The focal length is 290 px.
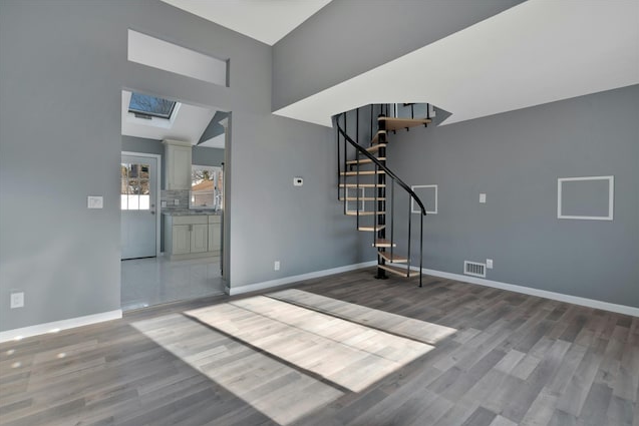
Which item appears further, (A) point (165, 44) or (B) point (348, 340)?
(A) point (165, 44)

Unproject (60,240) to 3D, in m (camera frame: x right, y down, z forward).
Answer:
(-2.29, 0.24, 2.58)

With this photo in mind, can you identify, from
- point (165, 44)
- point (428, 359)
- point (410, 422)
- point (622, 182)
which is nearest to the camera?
point (410, 422)

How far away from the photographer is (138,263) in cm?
545

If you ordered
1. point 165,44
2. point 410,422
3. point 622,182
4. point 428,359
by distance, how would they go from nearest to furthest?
point 410,422
point 428,359
point 622,182
point 165,44

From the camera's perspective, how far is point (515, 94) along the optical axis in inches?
129

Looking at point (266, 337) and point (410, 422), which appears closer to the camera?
point (410, 422)

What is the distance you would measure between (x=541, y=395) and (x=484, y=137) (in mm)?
3351

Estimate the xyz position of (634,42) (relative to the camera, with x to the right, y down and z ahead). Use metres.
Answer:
(2.41, -1.30, 2.23)

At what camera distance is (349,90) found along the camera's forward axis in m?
3.23

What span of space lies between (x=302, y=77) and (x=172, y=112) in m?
3.42

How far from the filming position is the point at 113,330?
8.47 ft

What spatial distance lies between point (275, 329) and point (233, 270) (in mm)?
1271

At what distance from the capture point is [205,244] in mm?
6069

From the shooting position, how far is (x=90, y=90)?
2712 mm

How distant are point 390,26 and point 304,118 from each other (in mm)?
1946

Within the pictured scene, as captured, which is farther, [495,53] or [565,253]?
[565,253]

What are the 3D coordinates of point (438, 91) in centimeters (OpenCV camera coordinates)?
(131, -133, 320)

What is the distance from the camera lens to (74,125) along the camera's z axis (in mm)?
2642

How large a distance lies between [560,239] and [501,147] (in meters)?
1.35

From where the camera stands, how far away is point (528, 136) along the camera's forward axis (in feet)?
12.2

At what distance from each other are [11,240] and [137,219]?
3.72 m

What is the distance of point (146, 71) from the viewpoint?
9.91 feet
